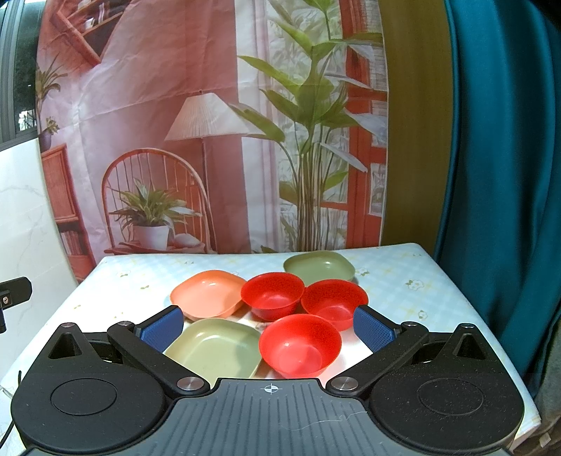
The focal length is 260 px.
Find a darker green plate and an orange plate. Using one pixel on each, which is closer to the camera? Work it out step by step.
Darker green plate: pixel (318, 267), depth ≈ 61.3 cm
Orange plate: pixel (209, 293), depth ≈ 54.8 cm
Compare the depths: 54.8 < 61.3
Answer: orange plate
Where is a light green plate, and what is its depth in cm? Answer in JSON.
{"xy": [216, 350], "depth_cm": 40.1}
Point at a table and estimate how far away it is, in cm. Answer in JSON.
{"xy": [413, 277], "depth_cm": 54.2}
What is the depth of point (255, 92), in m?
0.586
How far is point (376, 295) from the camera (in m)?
0.504
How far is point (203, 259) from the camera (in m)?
0.710
